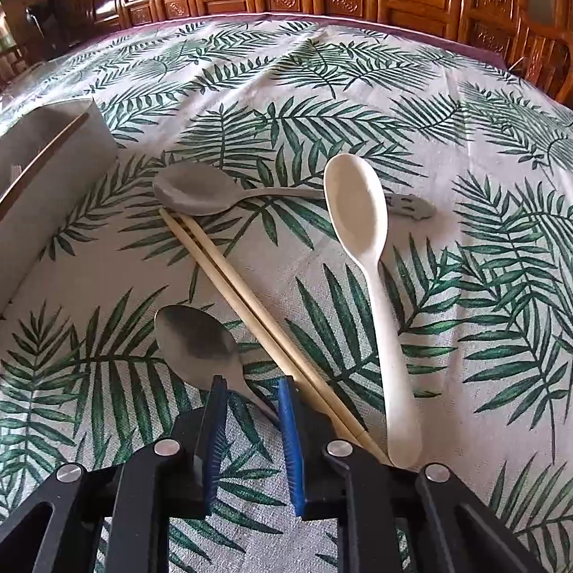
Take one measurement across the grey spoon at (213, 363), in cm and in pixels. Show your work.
Actual size ≈ 6.7 cm
Opposite edges: (159, 309), (270, 421)
Size in pixels = sqrt((270 - 159)^2 + (421 - 309)^2) = 158 px
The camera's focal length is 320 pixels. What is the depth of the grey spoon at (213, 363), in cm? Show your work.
Distance from the camera = focal length * actual size / size in pixels = 320 * 6.7 / 158 = 13.6 cm
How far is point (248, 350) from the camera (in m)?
0.14
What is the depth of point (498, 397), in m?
0.11
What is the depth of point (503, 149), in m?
0.18
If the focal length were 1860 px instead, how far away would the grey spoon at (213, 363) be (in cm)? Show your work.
Distance from the camera = focal length * actual size / size in pixels = 1860 * 6.7 / 158 = 78.9 cm
